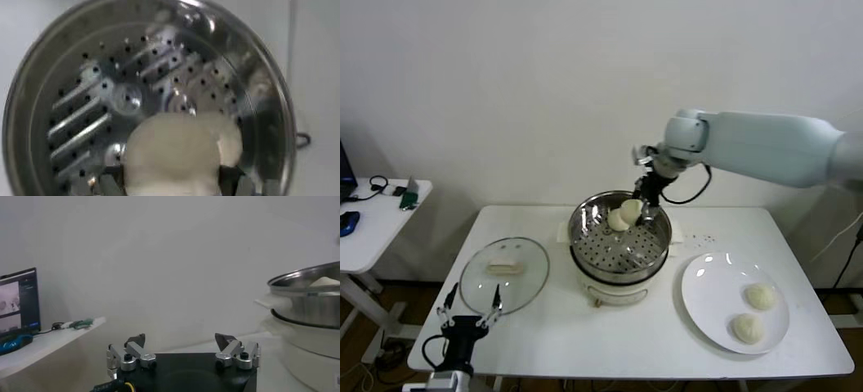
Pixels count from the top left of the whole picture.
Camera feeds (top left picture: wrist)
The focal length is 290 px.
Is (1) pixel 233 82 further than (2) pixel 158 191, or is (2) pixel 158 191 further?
(1) pixel 233 82

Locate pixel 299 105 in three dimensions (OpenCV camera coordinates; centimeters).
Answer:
(25.3, 1.5, 56.7)

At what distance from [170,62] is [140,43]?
0.046 meters

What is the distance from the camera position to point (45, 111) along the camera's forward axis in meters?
0.320

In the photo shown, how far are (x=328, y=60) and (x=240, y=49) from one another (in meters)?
0.363

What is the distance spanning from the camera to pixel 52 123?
32.3 cm

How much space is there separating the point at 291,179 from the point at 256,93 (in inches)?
4.17

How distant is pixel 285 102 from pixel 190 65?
124mm

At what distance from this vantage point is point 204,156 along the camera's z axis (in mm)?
232

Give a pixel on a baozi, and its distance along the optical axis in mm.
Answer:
(167, 155), 230 mm

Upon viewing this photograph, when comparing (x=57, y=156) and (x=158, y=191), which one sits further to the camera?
(x=57, y=156)

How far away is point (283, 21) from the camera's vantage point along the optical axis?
0.607m

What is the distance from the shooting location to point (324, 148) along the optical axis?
1.834 feet

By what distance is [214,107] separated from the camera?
1.204 feet

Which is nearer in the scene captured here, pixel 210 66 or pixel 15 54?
pixel 210 66

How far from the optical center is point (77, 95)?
0.336 meters

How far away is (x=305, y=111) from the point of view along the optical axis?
1.863ft

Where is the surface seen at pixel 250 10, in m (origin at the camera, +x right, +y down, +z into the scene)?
(0.164, -0.178, 0.596)
